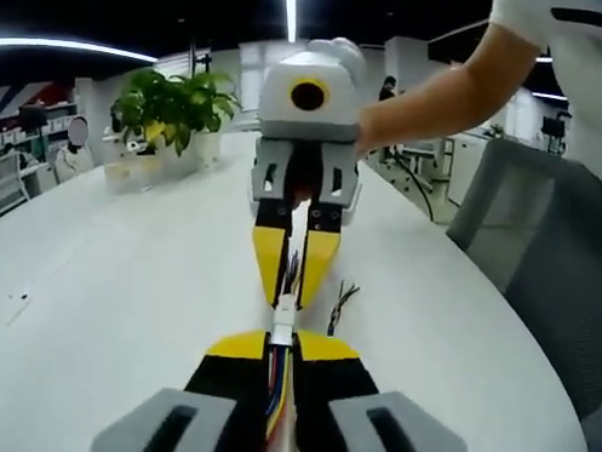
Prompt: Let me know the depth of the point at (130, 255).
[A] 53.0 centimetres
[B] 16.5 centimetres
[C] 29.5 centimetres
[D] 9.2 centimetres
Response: [C] 29.5 centimetres

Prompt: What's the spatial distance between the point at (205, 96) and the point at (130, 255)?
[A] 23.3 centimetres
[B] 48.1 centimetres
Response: [B] 48.1 centimetres

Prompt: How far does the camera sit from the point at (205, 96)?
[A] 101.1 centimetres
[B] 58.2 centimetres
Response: [B] 58.2 centimetres

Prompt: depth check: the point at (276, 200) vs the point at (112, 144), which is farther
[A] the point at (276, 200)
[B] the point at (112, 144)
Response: [B] the point at (112, 144)

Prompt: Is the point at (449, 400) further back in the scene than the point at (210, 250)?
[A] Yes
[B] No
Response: [B] No

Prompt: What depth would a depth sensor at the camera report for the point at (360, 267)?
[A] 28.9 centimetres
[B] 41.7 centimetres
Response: [A] 28.9 centimetres

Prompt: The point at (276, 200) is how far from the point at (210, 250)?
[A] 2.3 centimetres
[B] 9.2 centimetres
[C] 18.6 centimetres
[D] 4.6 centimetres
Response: [C] 18.6 centimetres

